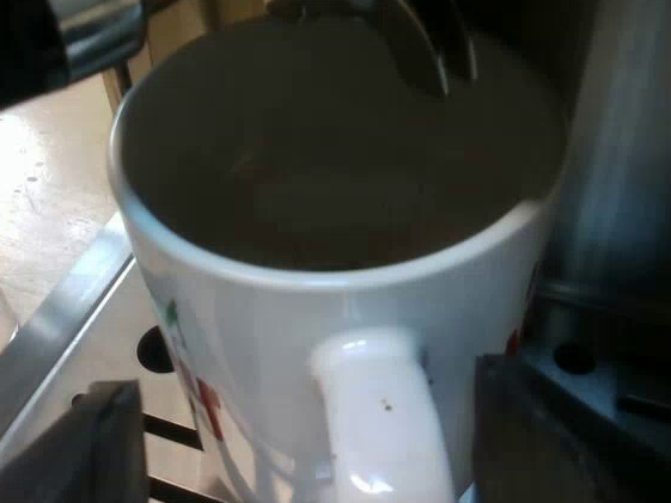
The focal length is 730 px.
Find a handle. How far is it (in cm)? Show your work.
Pixel: (376, 421)
Edges: (328, 439), (439, 425)
Size in the image = √((439 - 328)² + (439 - 425)²) = 112 px
Actual size ≈ 1.6 cm
Depth = focal length · actual size / size in the image = 730 · 1.6 / 112 = 10.4 cm
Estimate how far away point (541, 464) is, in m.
0.093
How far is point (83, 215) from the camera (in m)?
0.334
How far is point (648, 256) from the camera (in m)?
0.195
